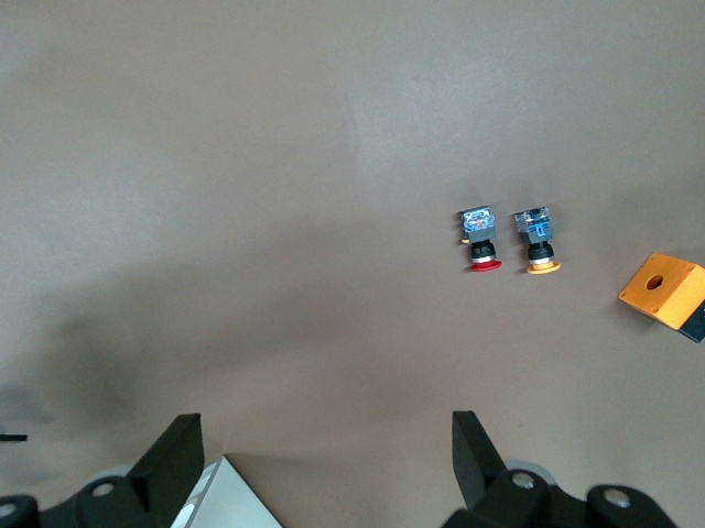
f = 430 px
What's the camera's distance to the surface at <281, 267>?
0.552 m
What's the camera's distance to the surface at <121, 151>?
0.524 m
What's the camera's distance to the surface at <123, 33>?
0.493 m
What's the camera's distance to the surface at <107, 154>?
0.525 m
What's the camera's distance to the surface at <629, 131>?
0.504 m
